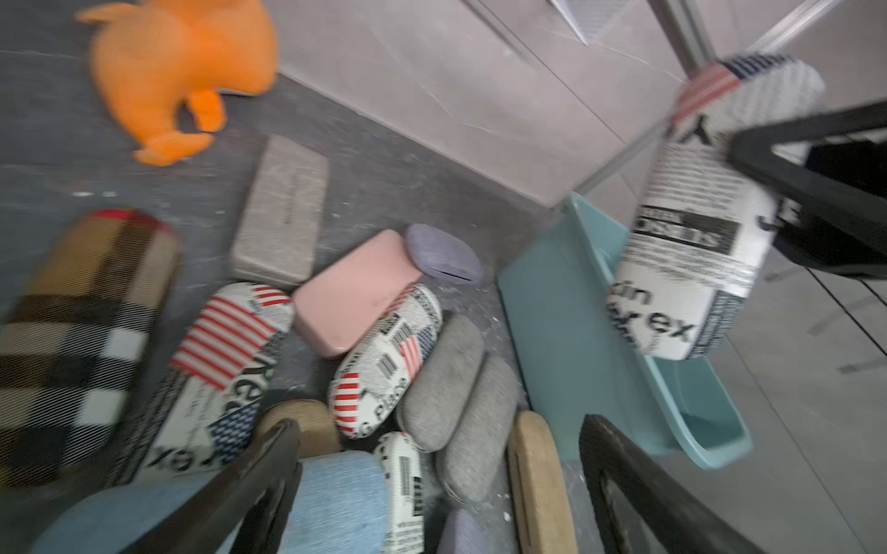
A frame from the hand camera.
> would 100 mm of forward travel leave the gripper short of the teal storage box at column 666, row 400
Yep.
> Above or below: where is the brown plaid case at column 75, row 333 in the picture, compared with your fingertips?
In the picture, the brown plaid case at column 75, row 333 is above the fingertips.
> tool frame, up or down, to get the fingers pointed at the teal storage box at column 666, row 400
Move down.
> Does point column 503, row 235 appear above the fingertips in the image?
Yep.
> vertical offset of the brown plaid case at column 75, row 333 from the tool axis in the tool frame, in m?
Move the gripper 0.024 m down.
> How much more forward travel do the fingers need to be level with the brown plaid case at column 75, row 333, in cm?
7.8 cm ahead.
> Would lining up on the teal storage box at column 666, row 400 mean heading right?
Yep.
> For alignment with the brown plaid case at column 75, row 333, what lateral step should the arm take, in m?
Looks like 0.207 m to the left.
